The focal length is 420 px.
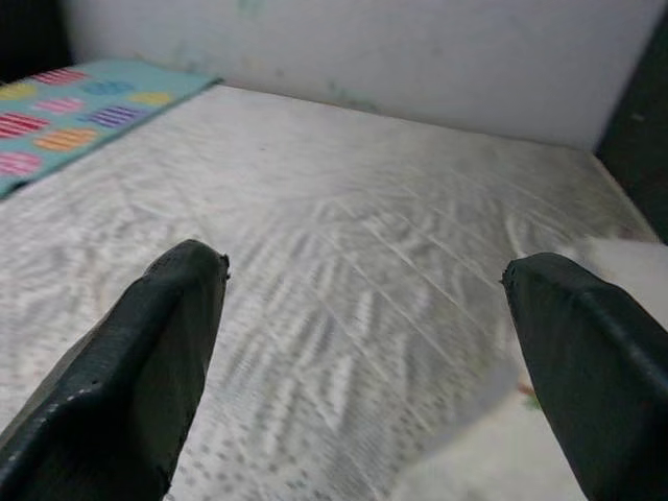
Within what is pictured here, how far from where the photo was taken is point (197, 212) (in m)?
0.795

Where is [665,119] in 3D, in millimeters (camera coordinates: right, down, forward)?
(743, -288, 944)

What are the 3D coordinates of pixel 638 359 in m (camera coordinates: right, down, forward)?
(0.045, 0.016, 0.062)

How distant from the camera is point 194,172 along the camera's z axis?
91.8cm

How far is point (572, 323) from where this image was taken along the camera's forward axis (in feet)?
0.251

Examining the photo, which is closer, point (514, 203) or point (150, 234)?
point (150, 234)

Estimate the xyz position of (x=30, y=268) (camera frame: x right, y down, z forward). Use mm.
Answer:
(-442, 29, 633)

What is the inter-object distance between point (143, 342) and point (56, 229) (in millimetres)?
785

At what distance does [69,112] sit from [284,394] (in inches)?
39.51

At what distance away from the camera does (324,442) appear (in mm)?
459

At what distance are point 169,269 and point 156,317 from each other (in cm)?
1.4

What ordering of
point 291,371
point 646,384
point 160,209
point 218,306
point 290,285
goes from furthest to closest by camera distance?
point 160,209 → point 290,285 → point 291,371 → point 218,306 → point 646,384

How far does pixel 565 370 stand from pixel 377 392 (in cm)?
46.2

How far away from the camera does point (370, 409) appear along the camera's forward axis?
49.7cm

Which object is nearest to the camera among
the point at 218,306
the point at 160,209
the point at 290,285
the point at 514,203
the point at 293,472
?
the point at 218,306

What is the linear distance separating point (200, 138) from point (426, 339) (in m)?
0.764

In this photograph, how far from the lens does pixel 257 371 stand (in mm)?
523

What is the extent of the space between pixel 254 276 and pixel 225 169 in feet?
1.209

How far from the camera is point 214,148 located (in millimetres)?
1018

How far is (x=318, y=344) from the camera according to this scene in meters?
0.566

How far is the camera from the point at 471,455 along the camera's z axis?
0.376 metres

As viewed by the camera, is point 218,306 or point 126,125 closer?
point 218,306

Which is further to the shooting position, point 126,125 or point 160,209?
point 126,125
